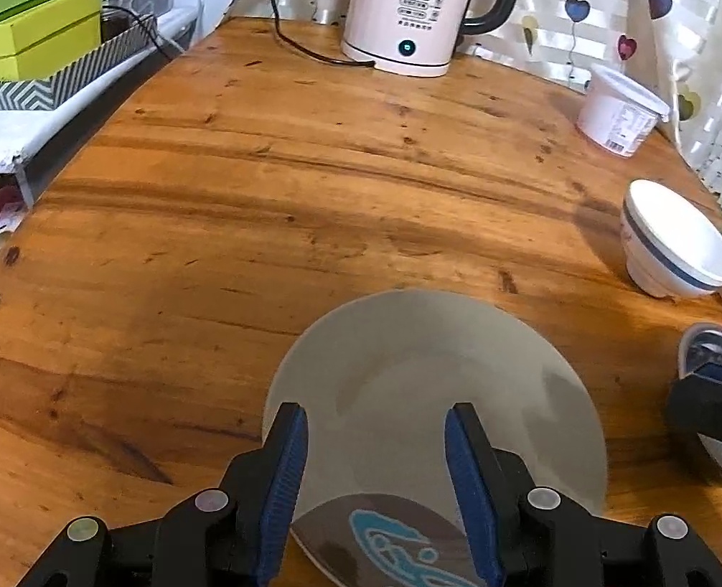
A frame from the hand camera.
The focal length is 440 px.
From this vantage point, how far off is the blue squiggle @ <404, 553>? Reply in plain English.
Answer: In camera coordinates, the blue squiggle @ <404, 553> has a depth of 5.4 in.
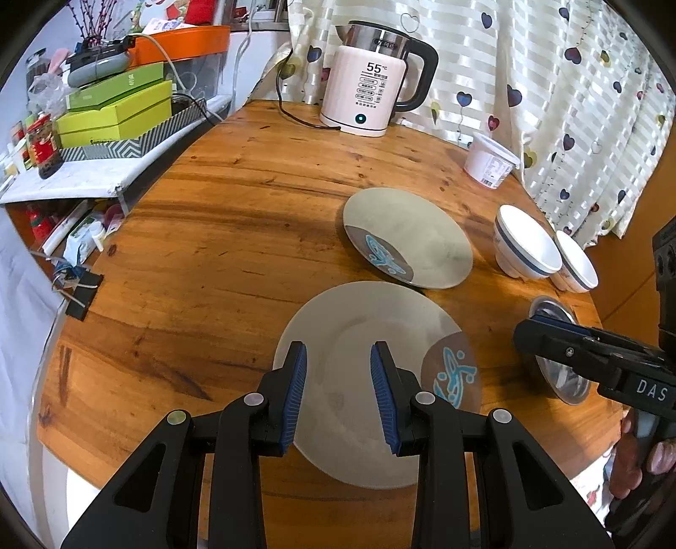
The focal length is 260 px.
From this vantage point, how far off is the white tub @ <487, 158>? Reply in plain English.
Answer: In camera coordinates, the white tub @ <487, 158> has a depth of 15.9 in.
